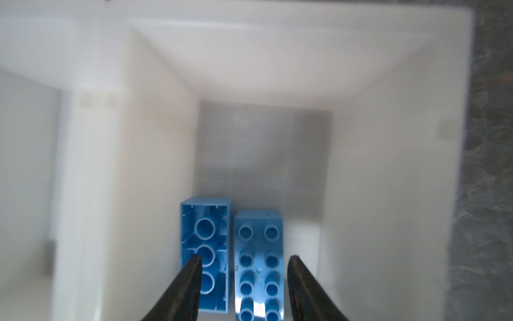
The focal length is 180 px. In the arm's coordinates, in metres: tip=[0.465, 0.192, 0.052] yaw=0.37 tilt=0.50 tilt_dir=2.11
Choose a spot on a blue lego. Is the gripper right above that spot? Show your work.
Blue lego: at (205, 212)
Spot straight below the gripper: (246, 249)
Offset right in the picture ≈ -0.025 m
Offset up in the picture ≈ 0.021 m
Picture right, in the arm's axes = (cos(yaw), sin(yaw)) = (cos(0.37), sin(0.37)) = (0.932, 0.362)
Picture up, in the arm's axes = (-sin(yaw), cos(yaw)) = (-0.362, 0.932)
Move = offset right × picture right + offset up × picture up = -0.025 × (0.932, 0.362) + 0.021 × (-0.362, 0.932) = (-0.031, 0.011) m
New position = tip + move = (0.465, 0.192) + (-0.031, 0.011) = (0.434, 0.203) m
Length of the move = √((-0.031)² + 0.011²) = 0.033 m
Lined up (within 0.02 m)? 0.033 ≥ 0.02, so no
